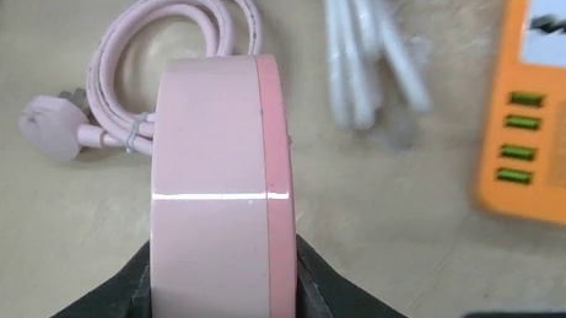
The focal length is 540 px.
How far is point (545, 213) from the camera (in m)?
0.202
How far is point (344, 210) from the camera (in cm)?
25.7
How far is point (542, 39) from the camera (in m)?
0.212
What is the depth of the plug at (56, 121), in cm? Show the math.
Physical size ~ 3.5 cm
Opposite edges: (44, 96), (75, 156)
Size in pixels = sqrt((75 - 44)**2 + (156 - 96)**2) = 68 px
Depth = focal length * physical size / size in pixels = 540 * 3.5 / 68 = 27.8 cm
